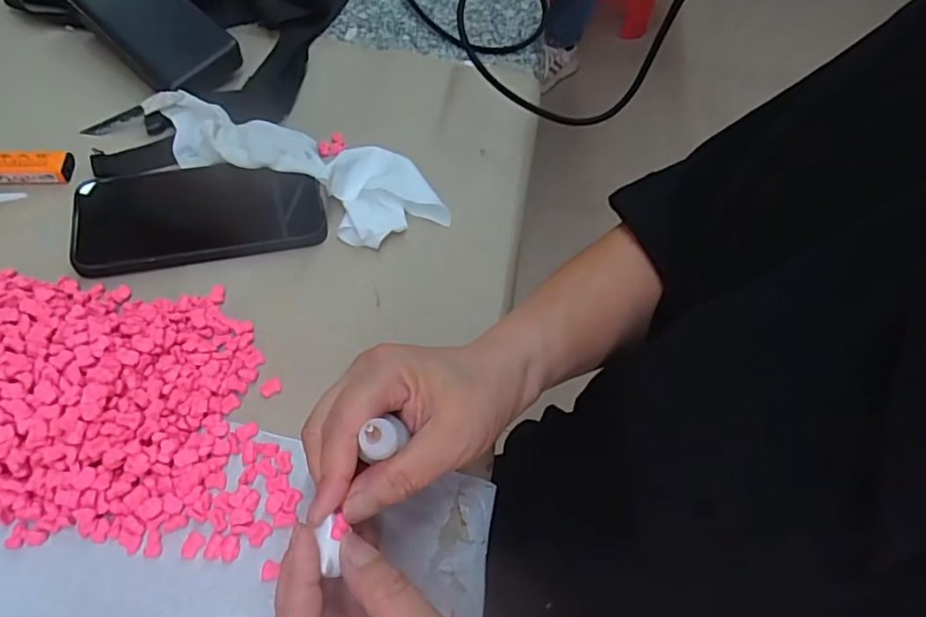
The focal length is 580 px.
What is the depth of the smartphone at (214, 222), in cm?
39.1
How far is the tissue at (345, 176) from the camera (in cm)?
41.3
